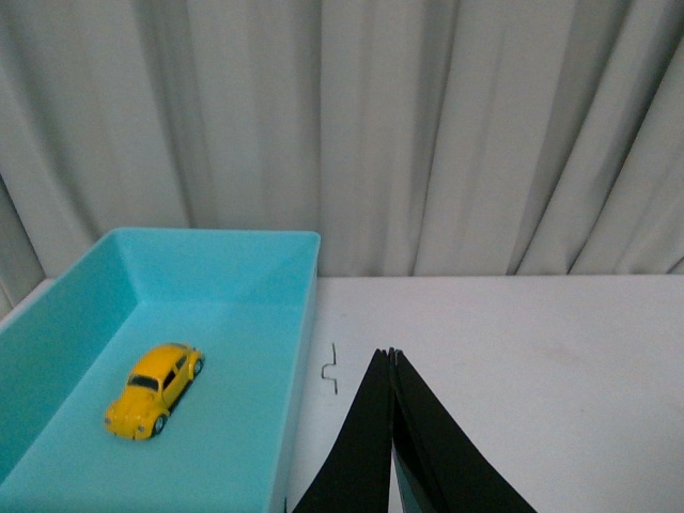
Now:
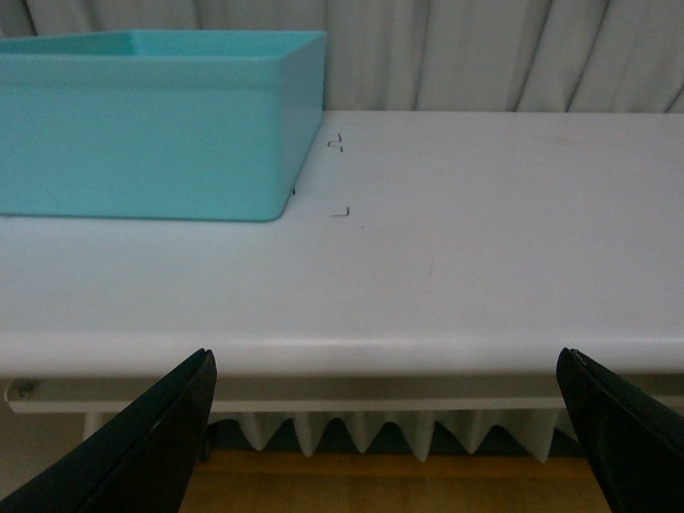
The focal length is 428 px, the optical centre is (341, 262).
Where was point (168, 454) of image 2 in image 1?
on the gripper
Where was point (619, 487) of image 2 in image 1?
on the gripper
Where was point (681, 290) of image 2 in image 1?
out of view
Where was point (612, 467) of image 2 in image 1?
on the gripper
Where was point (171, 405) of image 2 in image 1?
on the gripper
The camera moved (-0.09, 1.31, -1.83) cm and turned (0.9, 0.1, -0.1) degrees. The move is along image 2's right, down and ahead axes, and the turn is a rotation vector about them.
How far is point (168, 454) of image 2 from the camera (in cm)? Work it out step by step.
Match in image 1: it moves with the camera, so can't triangulate
Estimated depth ≈ 7.9 cm
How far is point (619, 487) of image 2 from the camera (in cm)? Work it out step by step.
Match in image 1: it moves with the camera, so can't triangulate
Estimated depth ≈ 8.1 cm
